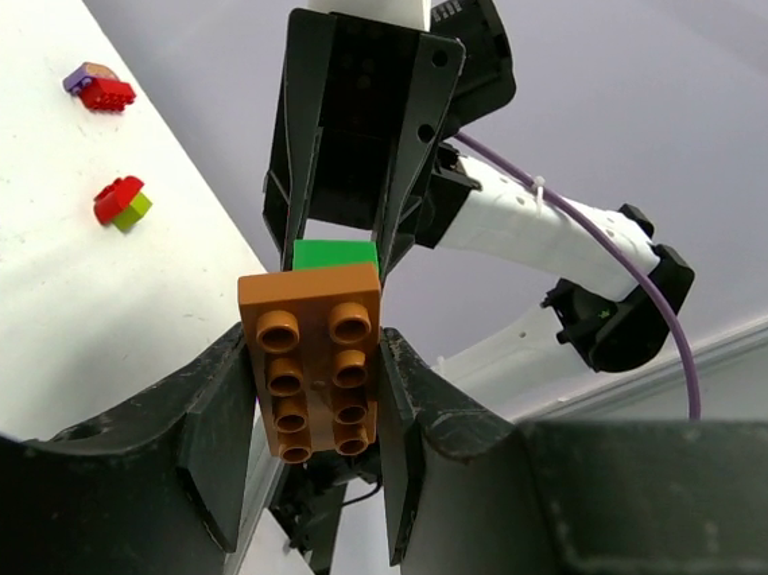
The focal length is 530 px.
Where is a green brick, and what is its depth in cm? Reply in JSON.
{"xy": [140, 204], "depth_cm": 54.4}
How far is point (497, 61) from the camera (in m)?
0.31
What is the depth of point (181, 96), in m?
0.78
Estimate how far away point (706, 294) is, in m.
0.75
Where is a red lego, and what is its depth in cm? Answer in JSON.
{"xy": [111, 96], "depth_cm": 60.2}
